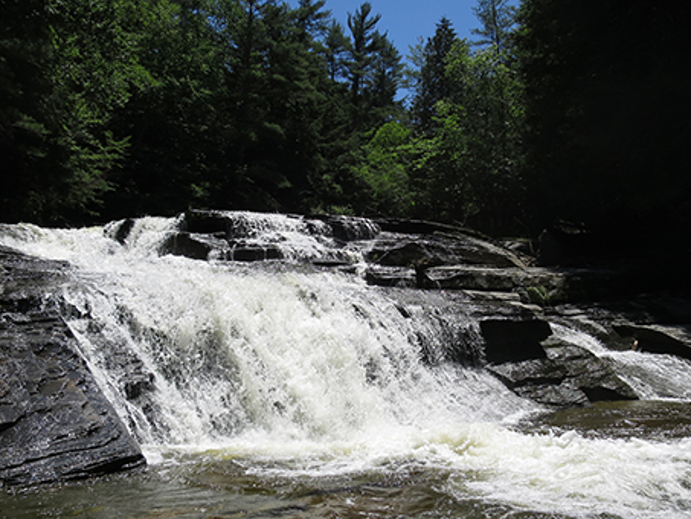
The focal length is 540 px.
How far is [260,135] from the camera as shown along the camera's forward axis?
27.8 meters

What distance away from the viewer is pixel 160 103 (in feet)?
82.1

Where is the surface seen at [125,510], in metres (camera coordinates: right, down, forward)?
(-1.36, 1.56, 3.44)

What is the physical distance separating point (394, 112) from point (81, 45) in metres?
29.6

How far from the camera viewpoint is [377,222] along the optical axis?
17.5 metres

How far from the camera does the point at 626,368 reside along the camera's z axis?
31.1 feet

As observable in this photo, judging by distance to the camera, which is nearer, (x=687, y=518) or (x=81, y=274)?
(x=687, y=518)

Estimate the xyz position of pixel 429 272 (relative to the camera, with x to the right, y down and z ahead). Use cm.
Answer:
(194, 29, 1245)

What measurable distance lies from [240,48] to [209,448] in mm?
26649

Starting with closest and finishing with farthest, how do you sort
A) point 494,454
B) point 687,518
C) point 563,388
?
1. point 687,518
2. point 494,454
3. point 563,388

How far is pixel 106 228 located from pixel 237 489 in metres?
13.0

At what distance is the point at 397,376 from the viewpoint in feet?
26.2

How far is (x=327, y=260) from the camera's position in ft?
41.5

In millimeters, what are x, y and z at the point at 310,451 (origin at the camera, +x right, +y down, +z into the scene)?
(-339, 1867, 5341)

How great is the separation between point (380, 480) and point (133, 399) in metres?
3.00

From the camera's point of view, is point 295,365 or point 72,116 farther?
point 72,116

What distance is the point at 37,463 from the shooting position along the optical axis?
4.19 meters

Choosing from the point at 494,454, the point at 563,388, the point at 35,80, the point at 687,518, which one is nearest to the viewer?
the point at 687,518

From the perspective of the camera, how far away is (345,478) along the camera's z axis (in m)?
4.30

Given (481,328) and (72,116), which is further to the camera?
(72,116)

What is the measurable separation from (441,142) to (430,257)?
1411 cm

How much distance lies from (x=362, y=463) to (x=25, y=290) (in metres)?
4.99

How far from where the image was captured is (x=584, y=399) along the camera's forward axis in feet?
27.0
